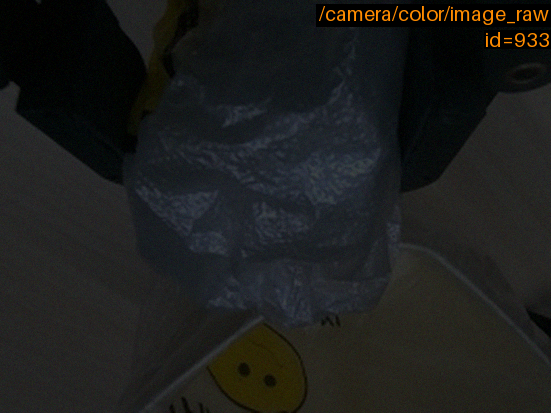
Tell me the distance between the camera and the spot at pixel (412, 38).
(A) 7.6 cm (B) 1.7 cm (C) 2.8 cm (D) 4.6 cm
A
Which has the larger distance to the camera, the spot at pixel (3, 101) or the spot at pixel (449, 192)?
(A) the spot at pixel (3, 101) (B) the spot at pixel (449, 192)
B
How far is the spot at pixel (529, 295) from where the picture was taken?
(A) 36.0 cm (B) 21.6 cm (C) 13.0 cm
A
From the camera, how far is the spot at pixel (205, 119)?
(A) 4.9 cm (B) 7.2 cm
B
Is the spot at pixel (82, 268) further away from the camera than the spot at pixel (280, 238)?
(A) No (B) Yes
B
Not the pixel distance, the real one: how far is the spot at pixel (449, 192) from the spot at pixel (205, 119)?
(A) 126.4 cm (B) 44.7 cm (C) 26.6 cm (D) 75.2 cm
C
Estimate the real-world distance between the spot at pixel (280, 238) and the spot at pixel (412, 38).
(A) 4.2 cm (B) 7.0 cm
A
